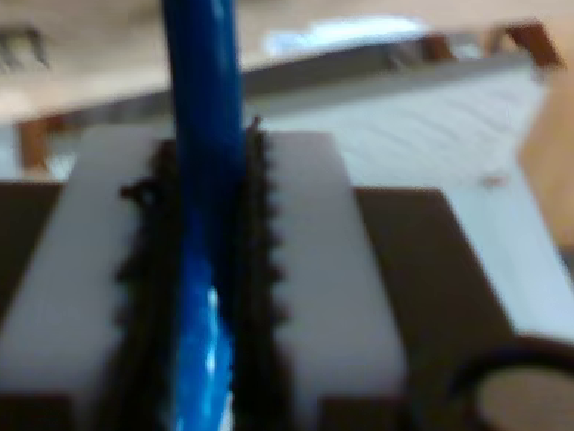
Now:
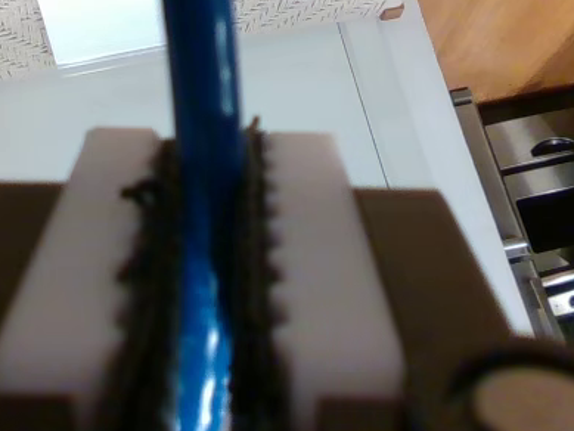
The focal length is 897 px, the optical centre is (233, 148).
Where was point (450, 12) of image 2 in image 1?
[552, 172]
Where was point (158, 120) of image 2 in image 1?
hidden
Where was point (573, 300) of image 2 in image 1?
out of view
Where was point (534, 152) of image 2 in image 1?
out of view
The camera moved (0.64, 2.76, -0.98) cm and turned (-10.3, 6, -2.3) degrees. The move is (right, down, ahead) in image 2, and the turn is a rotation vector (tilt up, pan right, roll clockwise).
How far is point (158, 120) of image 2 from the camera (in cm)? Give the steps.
Same point in image 1: hidden, so can't triangulate
Depth ≈ 160.2 cm
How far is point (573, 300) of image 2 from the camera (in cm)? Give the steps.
Same point in image 1: out of view, so can't triangulate
Depth ≈ 328.6 cm
